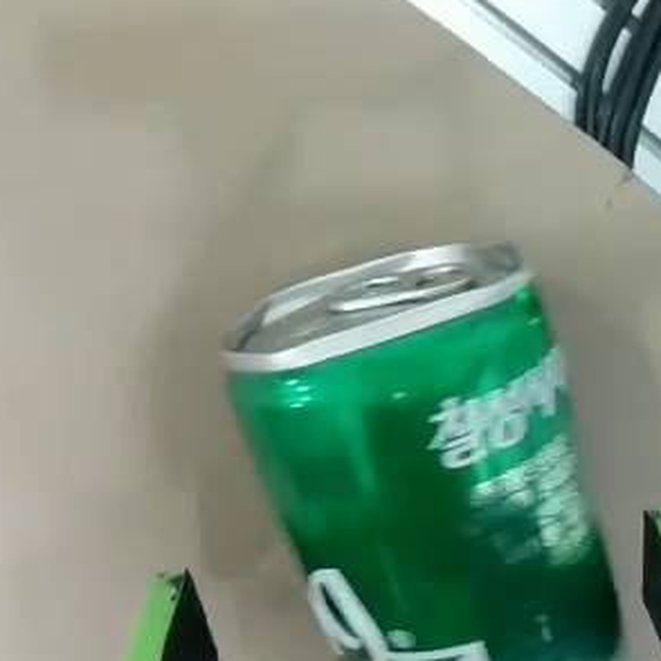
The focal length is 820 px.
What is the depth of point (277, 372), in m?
0.096
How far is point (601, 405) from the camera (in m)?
0.147
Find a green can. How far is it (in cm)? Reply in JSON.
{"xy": [444, 500], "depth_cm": 9.5}
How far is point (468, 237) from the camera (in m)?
0.138
